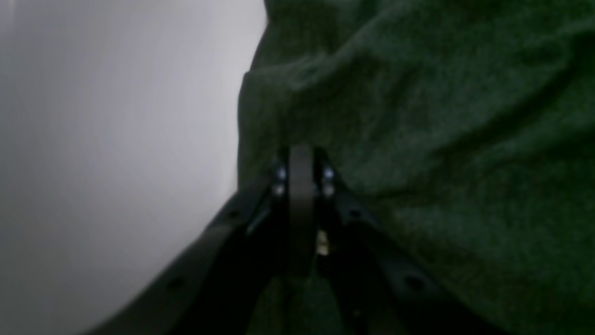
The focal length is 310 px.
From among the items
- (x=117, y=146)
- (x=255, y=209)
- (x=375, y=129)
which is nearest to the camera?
(x=255, y=209)

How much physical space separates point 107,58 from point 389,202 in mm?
189

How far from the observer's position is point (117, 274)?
16.2 cm

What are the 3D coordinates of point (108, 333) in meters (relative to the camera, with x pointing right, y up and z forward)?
(-0.031, -0.028, 0.049)

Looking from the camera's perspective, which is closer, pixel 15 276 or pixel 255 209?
pixel 255 209

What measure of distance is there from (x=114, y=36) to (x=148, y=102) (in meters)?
0.057

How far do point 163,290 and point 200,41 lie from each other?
0.480 ft

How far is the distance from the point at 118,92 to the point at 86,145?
0.038m

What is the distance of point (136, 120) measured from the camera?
0.176 metres

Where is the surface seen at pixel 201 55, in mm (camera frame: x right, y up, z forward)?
(-52, 60, 167)

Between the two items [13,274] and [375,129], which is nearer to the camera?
[375,129]

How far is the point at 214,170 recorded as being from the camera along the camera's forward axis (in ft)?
0.498

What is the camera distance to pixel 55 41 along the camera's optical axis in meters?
0.213

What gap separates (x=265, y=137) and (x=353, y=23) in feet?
0.209

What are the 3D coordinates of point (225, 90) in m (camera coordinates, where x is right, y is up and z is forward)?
(-0.036, 0.039, 0.157)

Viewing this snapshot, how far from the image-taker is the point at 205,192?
0.151m

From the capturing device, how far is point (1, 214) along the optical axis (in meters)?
0.206

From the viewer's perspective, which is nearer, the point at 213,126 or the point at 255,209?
the point at 255,209

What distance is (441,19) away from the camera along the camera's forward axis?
13.4 centimetres

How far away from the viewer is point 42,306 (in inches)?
6.97

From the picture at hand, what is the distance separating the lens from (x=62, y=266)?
0.582 ft

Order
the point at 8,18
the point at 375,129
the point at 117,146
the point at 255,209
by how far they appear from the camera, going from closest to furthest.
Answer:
the point at 255,209 → the point at 375,129 → the point at 117,146 → the point at 8,18

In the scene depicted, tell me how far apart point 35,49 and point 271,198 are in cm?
23.7
